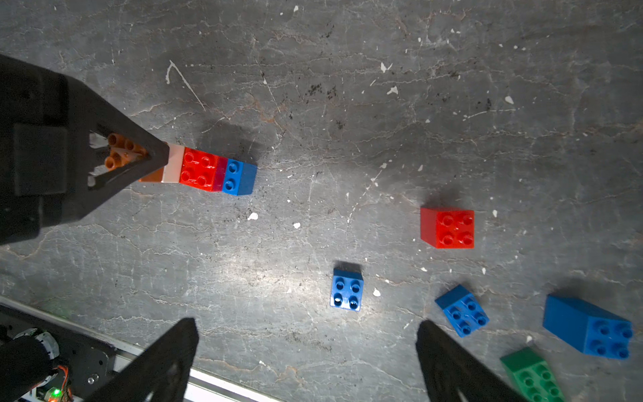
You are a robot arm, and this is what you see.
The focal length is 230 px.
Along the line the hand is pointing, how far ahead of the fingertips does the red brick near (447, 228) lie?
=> 0.11 metres.
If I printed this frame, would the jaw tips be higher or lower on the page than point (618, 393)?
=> Higher.
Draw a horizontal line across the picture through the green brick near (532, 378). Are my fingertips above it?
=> Yep.
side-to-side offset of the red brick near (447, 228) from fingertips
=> Right by 0.12 metres.
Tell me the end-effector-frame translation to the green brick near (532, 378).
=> Right by 0.21 metres, down by 0.15 metres, forward by 0.06 metres.
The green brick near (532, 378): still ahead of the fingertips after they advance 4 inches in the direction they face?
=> Nope.
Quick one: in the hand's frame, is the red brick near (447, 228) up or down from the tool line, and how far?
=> Down by 0.02 metres.
